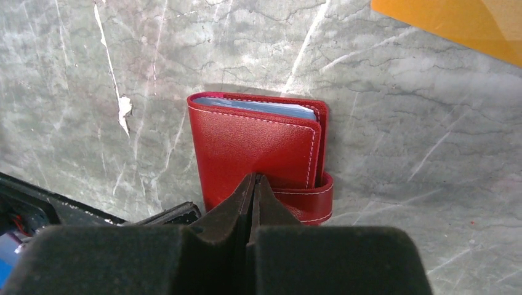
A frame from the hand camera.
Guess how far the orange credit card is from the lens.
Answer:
0.096 metres
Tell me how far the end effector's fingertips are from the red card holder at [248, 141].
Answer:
0.025 metres
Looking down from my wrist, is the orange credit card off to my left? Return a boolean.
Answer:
false
